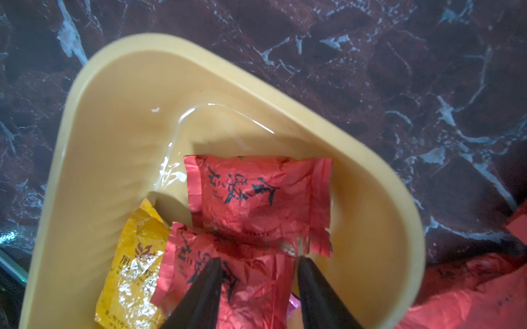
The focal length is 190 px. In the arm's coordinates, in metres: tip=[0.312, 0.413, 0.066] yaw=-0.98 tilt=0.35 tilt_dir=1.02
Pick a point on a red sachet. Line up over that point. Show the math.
Red sachet: pixel (258, 199)
Where the gripper would land: (260, 267)
Gap right in the picture ≈ -0.003 m
Gap up in the picture ≈ 0.030 m
Picture right, in the arm's axes = (cos(yaw), sin(yaw)) = (cos(-0.98), sin(-0.98)) = (0.557, -0.830)
Picture up, in the arm's axes = (-sin(yaw), cos(yaw)) = (0.830, 0.557)
Move = gap right × picture right + gap up × picture up = -0.003 × (0.557, -0.830) + 0.030 × (0.830, 0.557) = (0.023, 0.019) m
Goal = tip + move = (0.312, 0.413) + (0.023, 0.019) = (0.335, 0.432) m
Length of the move = √(0.023² + 0.019²) = 0.030 m
Lined up to begin with (within 0.02 m)? 0.030 ≥ 0.02, so no
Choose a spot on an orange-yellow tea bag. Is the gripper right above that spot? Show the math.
Orange-yellow tea bag: pixel (125, 310)
Where the gripper would land: (260, 267)
Gap right in the picture ≈ -0.106 m
Gap up in the picture ≈ -0.060 m
Picture right, in the arm's axes = (cos(yaw), sin(yaw)) = (cos(-0.98), sin(-0.98)) = (0.557, -0.830)
Picture up, in the arm's axes = (-sin(yaw), cos(yaw)) = (0.830, 0.557)
Move = gap right × picture right + gap up × picture up = -0.106 × (0.557, -0.830) + (-0.060) × (0.830, 0.557) = (-0.109, 0.055) m
Goal = tip + move = (0.312, 0.413) + (-0.109, 0.055) = (0.203, 0.468) m
Length of the move = √((-0.109)² + 0.055²) = 0.122 m
Lined up (within 0.02 m)? 0.122 ≥ 0.02, so no
